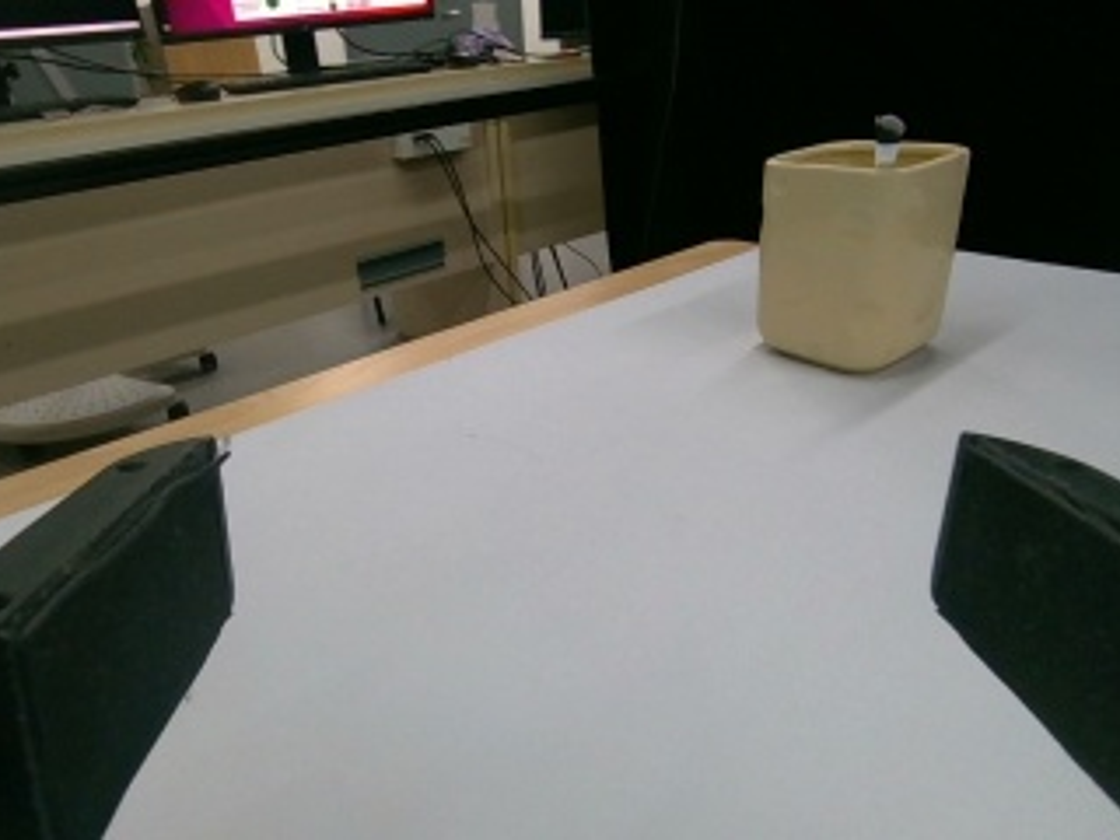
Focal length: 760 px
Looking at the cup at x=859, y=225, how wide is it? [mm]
96 mm
